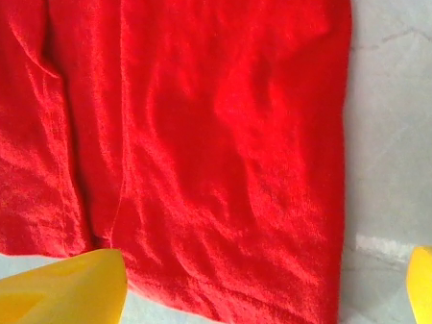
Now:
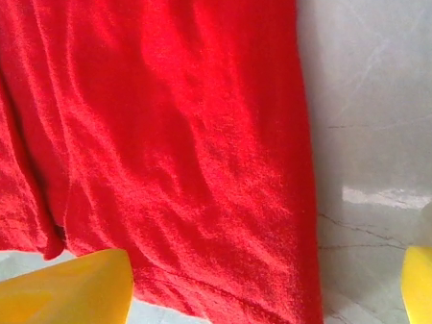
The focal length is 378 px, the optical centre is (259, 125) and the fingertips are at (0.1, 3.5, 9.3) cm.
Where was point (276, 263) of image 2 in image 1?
[308, 277]
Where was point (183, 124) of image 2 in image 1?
[240, 164]
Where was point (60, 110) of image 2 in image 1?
[129, 138]
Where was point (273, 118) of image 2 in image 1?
[322, 169]
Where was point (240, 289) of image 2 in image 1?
[271, 297]
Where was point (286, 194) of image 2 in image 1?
[324, 225]
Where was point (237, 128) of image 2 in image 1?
[291, 173]
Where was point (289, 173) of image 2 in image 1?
[329, 210]
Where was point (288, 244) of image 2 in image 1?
[321, 262]
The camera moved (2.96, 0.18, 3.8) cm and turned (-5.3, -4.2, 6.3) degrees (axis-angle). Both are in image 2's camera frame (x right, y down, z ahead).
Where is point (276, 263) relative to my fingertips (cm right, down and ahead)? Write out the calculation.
Match in image 1: (308, 277)
Lens distortion: small
Without the rotation = (308, 277) rotated by (5.3, 4.2, -6.3) degrees = (349, 232)
Shift in x = 349 − 276 = 73 px
Pixels from centre = 349 − 259 = 90 px
Depth = (focal length × move right − pixels from centre × move ahead) ÷ shift = (378 × 2.96 − 90 × 3.8) ÷ 73 = (1118.88 − 342) ÷ 73 = 776.88 ÷ 73 = 10.6 cm
Right of the camera = (x − centre x) × depth ÷ focal length = (276 − 259) × 10.6 ÷ 378 = 0.5 cm
Down from the camera = (y − centre y) × depth ÷ focal length = (263 − 125) × 10.6 ÷ 378 = 3.9 cm
From the fingertips = (right, down, depth) − fingertips = (0.5, 3.9, 10.6) − (0.1, 3.5, 9.3) = (0.4, 0.4, 1.3) cm
Is that point where the fingertips would close? maybe
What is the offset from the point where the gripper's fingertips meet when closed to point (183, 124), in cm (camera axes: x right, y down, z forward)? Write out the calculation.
Match in image 1: (240, 164)
Lens distortion: small
Without the rotation = (240, 164) rotated by (5.3, 4.2, -6.3) degrees = (270, 129)
Shift in x = 270 − 183 = 87 px
Pixels from centre = 270 − 259 = 11 px
Depth = (focal length × move right − pixels from centre × move ahead) ÷ shift = (378 × 2.96 − 11 × 3.8) ÷ 87 = (1118.88 − 41.8) ÷ 87 = 1077.08 ÷ 87 = 12.4 cm
Right of the camera = (x − centre x) × depth ÷ focal length = (183 − 259) × 12.4 ÷ 378 = -2.5 cm
Down from the camera = (y − centre y) × depth ÷ focal length = (124 − 125) × 12.4 ÷ 378 = 0.0 cm
From the fingertips = (right, down, depth) − fingertips = (-2.5, 0.0, 12.4) − (0.1, 3.5, 9.3) = (-2.6, -3.5, 3.1) cm
Is that point where the fingertips would close? no
